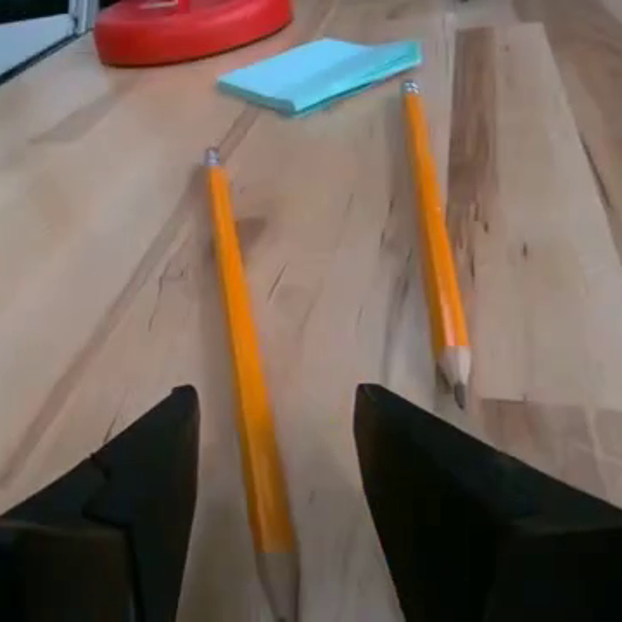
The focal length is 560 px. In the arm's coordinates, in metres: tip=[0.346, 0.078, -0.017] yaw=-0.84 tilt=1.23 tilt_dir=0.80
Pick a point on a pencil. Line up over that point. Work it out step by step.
Pencil: at (263, 476)
Going straight down, the gripper lands at: (301, 487)
Error right in the image ≈ -0.009 m
Error up in the image ≈ 0.002 m
Image right, in the arm's axes = (cos(yaw), sin(yaw)) = (cos(-0.84), sin(-0.84)) = (0.667, -0.745)
Image up, in the arm's axes = (-sin(yaw), cos(yaw)) = (0.745, 0.667)
Move = error right * image right + error up * image up = -0.009 * (0.667, -0.745) + 0.002 * (0.745, 0.667) = (-0.005, 0.008) m
Goal = tip + move = (0.346, 0.078) + (-0.005, 0.008) = (0.341, 0.086) m
Length of the move = sqrt((-0.005)^2 + 0.008^2) = 0.009 m
Lined up before the move (within 0.02 m)? 0.009 < 0.02, so yes
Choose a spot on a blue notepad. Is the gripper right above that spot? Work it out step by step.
Blue notepad: at (325, 69)
Going straight down, the gripper lands at: (301, 487)
Error right in the image ≈ 0.039 m
Error up in the image ≈ 0.254 m
Image right, in the arm's axes = (cos(yaw), sin(yaw)) = (cos(-0.84), sin(-0.84)) = (0.667, -0.745)
Image up, in the arm's axes = (-sin(yaw), cos(yaw)) = (0.745, 0.667)
Move = error right * image right + error up * image up = 0.039 * (0.667, -0.745) + 0.254 * (0.745, 0.667) = (0.215, 0.140) m
Goal = tip + move = (0.346, 0.078) + (0.215, 0.140) = (0.561, 0.218) m
Length of the move = sqrt(0.215^2 + 0.140^2) = 0.257 m
Lined up (within 0.02 m)? 0.257 >= 0.02, so no
